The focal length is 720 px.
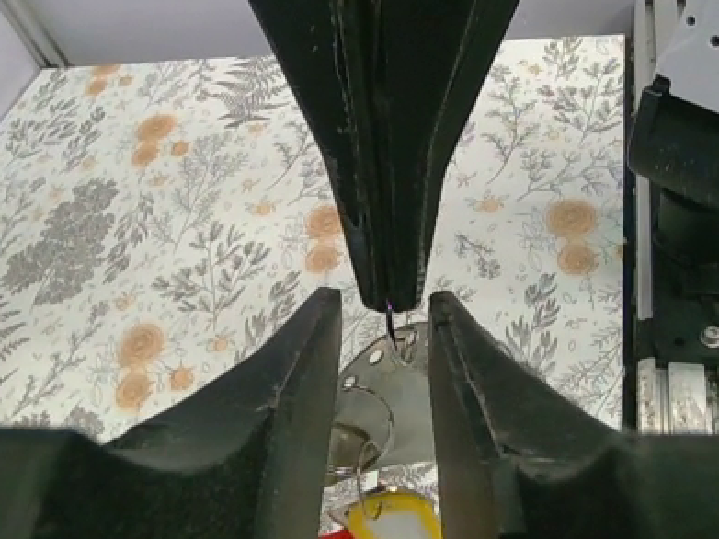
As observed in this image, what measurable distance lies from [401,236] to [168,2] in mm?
804

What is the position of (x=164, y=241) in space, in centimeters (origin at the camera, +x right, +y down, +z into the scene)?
(-17.5, -2.6, 65.1)

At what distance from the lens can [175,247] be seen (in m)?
0.644

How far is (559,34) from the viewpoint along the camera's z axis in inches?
29.73

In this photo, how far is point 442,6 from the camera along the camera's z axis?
3.98 inches

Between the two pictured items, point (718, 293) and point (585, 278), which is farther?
point (585, 278)

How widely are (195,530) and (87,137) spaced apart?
80.4 centimetres

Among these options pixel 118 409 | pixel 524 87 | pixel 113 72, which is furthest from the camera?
pixel 113 72

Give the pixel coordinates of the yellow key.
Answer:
(392,534)

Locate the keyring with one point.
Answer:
(390, 425)

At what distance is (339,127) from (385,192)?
1.5 centimetres

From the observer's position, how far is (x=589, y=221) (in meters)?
0.545

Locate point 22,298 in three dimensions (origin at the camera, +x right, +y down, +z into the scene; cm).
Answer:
(-30.0, 2.5, 65.3)

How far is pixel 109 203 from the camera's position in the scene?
0.704m

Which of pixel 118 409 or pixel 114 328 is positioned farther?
pixel 114 328

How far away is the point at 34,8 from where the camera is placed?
0.889 m

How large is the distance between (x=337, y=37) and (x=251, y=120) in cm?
64.3

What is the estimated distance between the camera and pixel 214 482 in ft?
0.158

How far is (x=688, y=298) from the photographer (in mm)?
472
